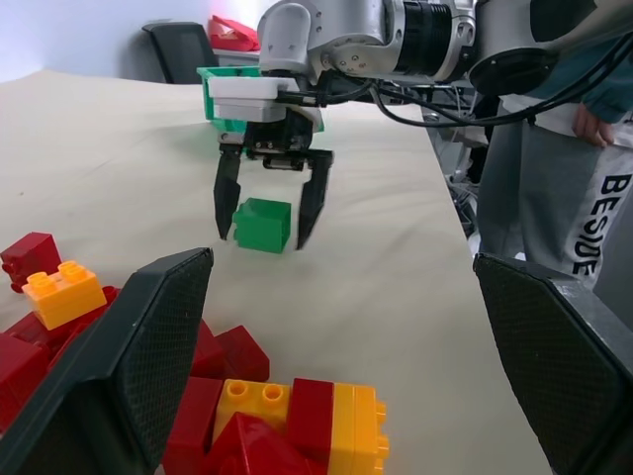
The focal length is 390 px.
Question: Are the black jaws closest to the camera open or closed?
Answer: They are open, with a wide gap between them.

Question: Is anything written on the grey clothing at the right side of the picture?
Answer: Yes, it has the word "BESIDE" printed on it in dark capital letters on a pale band.

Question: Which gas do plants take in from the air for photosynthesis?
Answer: Carbon dioxide

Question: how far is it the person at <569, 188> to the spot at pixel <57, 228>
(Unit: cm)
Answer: approximately 93cm

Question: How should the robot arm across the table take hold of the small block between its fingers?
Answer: It should close both fingers evenly on opposite sides of the green block and then lift it gently.

